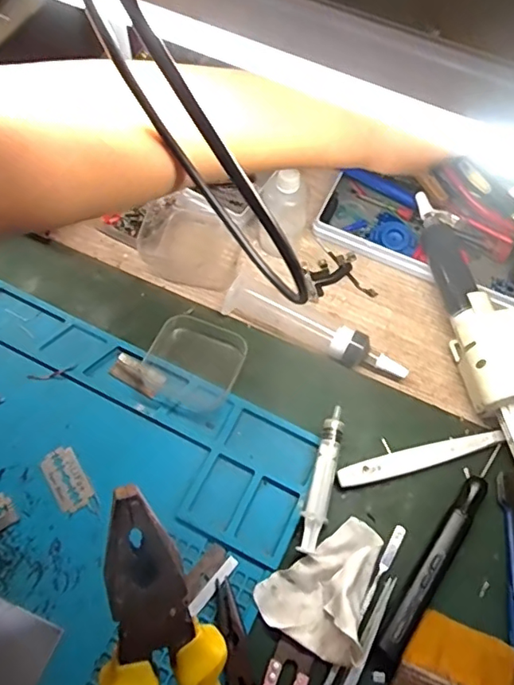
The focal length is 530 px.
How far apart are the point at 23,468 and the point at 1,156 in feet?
0.69

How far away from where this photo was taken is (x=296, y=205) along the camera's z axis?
381 millimetres

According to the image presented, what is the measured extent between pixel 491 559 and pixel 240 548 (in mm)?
157

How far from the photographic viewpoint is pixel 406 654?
0.997 feet

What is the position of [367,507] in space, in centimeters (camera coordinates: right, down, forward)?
(7.1, 10.7, 34.4)

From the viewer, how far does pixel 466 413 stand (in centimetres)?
37.5

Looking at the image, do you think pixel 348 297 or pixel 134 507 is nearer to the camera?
pixel 134 507

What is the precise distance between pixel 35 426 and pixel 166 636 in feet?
0.62

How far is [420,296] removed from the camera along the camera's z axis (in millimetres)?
419

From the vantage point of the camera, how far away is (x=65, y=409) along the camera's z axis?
360 mm

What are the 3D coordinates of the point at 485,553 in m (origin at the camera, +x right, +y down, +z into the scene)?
(0.143, 0.132, 0.334)

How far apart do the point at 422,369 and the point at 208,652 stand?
249mm

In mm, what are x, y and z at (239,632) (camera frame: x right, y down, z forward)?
(-10, 166, 305)

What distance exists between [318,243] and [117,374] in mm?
190

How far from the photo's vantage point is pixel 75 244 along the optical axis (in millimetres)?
423

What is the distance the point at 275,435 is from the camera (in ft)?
1.18

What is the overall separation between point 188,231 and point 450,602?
12.44 inches

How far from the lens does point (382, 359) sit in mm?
376

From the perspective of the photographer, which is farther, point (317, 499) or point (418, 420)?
point (418, 420)

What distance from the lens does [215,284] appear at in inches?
16.22

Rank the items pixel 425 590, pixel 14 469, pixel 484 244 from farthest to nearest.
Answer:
pixel 484 244 → pixel 14 469 → pixel 425 590

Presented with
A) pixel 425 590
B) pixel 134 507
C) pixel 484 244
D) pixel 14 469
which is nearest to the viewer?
pixel 134 507
